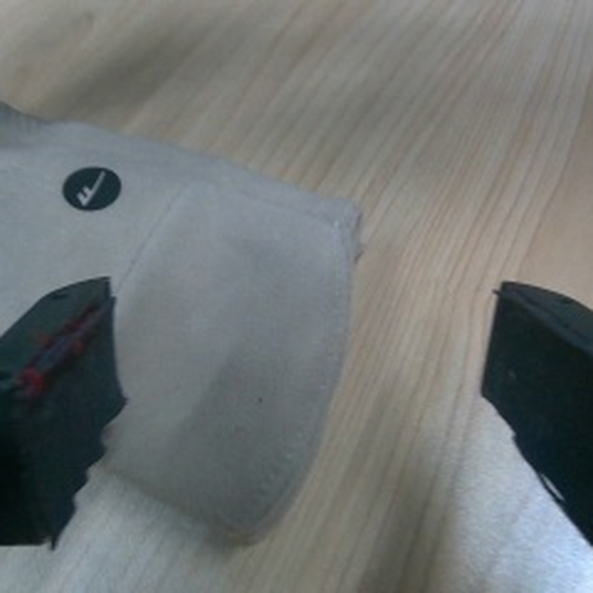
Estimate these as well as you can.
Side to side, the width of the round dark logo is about 0.018 m.
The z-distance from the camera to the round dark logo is 0.169 m.
